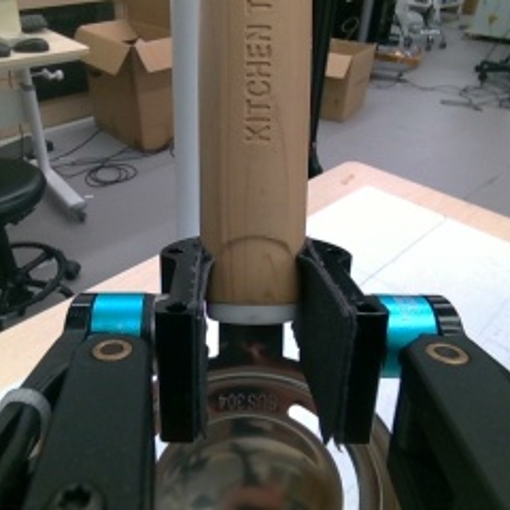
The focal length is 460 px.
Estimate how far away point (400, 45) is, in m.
3.79
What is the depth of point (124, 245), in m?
1.68
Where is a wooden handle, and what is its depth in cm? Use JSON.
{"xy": [253, 30], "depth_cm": 9.3}
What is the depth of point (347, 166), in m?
0.81
